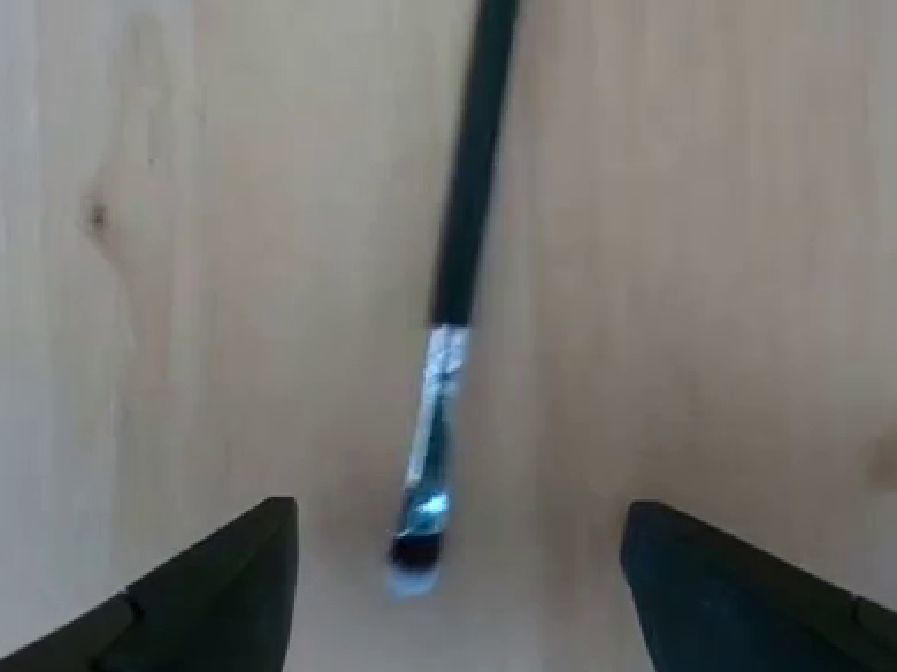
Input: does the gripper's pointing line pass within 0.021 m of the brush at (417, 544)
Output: yep
